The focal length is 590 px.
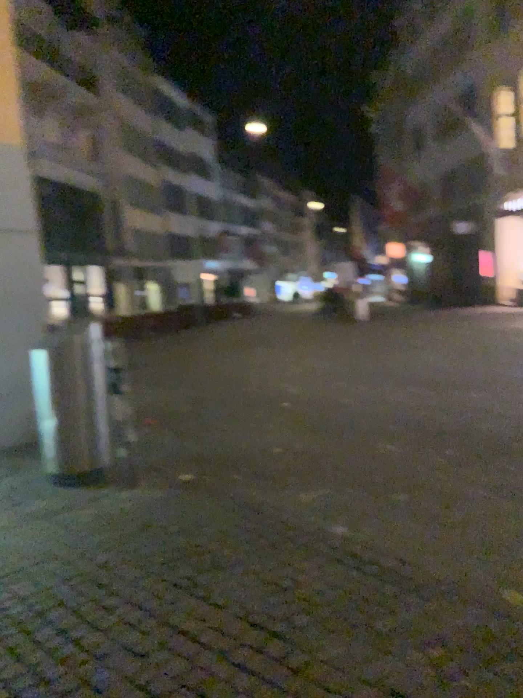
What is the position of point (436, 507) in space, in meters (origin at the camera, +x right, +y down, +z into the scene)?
(1.08, 1.02, 3.64)

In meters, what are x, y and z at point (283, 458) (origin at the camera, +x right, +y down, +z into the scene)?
(0.19, 0.95, 4.81)

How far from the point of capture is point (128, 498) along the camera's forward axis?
4156 millimetres

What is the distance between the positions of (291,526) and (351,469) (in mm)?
1032

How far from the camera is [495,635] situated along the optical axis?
7.85 ft

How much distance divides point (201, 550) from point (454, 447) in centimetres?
241

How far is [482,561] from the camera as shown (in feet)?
9.73

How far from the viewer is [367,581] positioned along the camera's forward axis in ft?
9.42

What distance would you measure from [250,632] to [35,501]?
2378 mm

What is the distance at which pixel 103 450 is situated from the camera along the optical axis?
468 centimetres

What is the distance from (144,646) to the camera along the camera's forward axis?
2492 mm

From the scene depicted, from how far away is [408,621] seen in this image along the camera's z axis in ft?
8.27

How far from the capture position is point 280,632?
251 cm

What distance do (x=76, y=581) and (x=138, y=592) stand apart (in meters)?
0.40

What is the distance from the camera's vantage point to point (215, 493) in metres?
4.17

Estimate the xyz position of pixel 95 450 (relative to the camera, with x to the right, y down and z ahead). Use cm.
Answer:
(-130, 85, 464)
